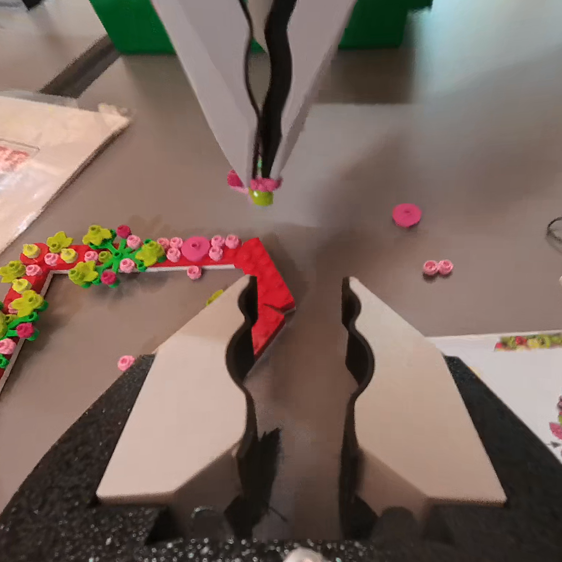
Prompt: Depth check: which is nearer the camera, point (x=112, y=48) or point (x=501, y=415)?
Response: point (x=501, y=415)

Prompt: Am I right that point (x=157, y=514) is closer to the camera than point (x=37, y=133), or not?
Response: yes

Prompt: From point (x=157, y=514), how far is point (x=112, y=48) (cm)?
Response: about 45.7 centimeters

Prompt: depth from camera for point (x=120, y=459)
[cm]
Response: about 6.7 centimeters

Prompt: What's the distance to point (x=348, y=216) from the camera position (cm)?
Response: about 22.1 centimeters

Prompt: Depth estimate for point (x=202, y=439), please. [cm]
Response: about 7.0 centimeters

